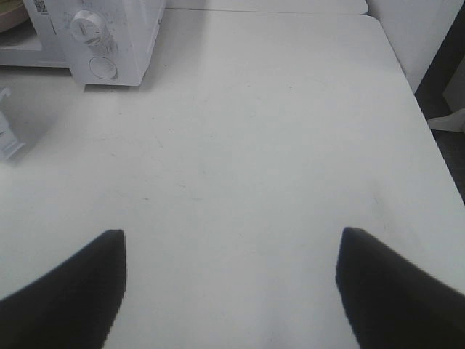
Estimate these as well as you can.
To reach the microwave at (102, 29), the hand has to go left.
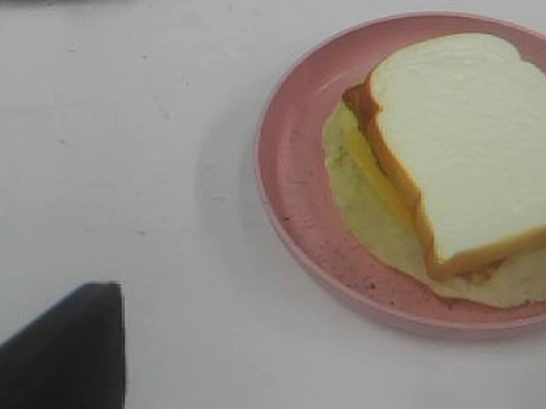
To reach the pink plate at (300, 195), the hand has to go left.
